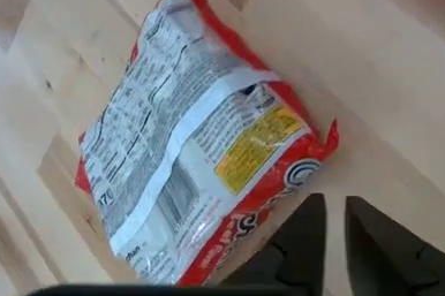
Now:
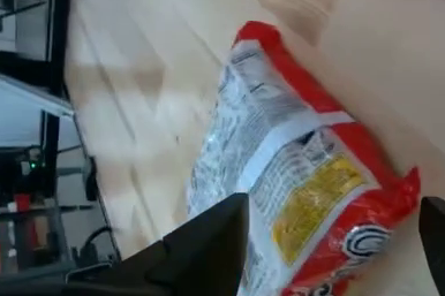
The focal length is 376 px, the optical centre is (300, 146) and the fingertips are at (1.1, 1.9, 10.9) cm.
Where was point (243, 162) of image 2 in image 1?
[185, 107]
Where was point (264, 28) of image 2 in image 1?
out of view
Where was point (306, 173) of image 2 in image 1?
[253, 118]
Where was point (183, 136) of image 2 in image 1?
[58, 81]
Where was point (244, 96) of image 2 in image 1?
[186, 46]
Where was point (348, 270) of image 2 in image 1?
[278, 198]
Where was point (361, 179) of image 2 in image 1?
[300, 124]
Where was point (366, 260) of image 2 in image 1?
[294, 190]
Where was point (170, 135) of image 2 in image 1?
[34, 79]
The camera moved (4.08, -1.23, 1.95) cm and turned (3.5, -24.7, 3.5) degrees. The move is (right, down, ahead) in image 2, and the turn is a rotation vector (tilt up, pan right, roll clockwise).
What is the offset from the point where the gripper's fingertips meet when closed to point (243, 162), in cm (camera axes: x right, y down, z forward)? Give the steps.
Match in image 1: (185, 107)
Lens distortion: small
Corrected for the turn = (185, 107) rotated by (-3.5, 24.7, -3.5) degrees = (349, 133)
Disparity in x = 349 − 243 = 106 px
Pixels from centre = 349 − 300 = 49 px
Depth = (focal length × move right − pixels from centre × move ahead) / disparity = (376 × 4.08 − 49 × 1.95) / 106 = (1534.08 − 95.55) / 106 = 1438.53 / 106 = 13.6 cm
Right of the camera = (x − centre x) × depth / focal length = (243 − 300) × 13.6 / 376 = -2.1 cm
Down from the camera = (y − centre y) × depth / focal length = (162 − 146) × 13.6 / 376 = 0.6 cm
Offset = (right, down, depth) − fingertips = (-2.1, 0.6, 13.6) − (1.1, 1.9, 10.9) = (-3.2, -1.3, 2.7) cm
Is that point where the fingertips would close? no
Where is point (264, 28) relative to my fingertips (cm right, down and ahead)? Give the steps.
Match in image 1: out of view, so can't triangulate
Estimated depth ≈ 17.2 cm
Right of the camera = (x − centre x) × depth / focal length = (264 − 300) × 17.2 / 376 = -1.6 cm
Down from the camera = (y − centre y) × depth / focal length = (28 − 146) × 17.2 / 376 = -5.4 cm
Offset = (right, down, depth) − fingertips = (-1.6, -5.4, 17.2) − (1.1, 1.9, 10.9) = (-2.7, -7.3, 6.3) cm
Is that point where the fingertips would close? no
